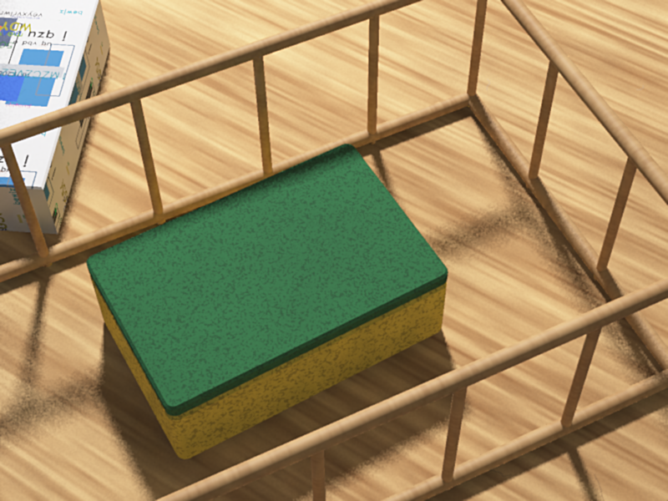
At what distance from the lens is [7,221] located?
48.3 centimetres

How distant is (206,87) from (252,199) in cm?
10.5

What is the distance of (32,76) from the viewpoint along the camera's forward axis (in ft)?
1.631

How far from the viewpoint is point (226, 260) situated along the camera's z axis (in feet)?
1.416

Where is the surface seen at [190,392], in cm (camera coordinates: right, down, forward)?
(-4.7, 4.7, 40.0)

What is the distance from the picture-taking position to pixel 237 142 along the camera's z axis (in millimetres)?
515

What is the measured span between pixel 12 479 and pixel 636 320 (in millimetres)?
234

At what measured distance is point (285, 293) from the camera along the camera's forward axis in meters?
0.423

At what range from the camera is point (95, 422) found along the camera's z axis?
1.438 ft

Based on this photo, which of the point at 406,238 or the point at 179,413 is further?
the point at 406,238

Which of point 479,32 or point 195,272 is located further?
point 479,32

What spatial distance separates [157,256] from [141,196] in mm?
72

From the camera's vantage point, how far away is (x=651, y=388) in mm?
437

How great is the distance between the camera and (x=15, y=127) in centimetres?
41.7

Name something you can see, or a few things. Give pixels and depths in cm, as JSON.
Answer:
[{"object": "sponge", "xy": [268, 296], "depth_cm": 42.2}]

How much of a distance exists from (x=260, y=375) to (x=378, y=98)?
16.7 centimetres

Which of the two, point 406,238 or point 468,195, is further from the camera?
point 468,195

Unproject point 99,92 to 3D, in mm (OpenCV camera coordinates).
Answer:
(-103, -70, 533)
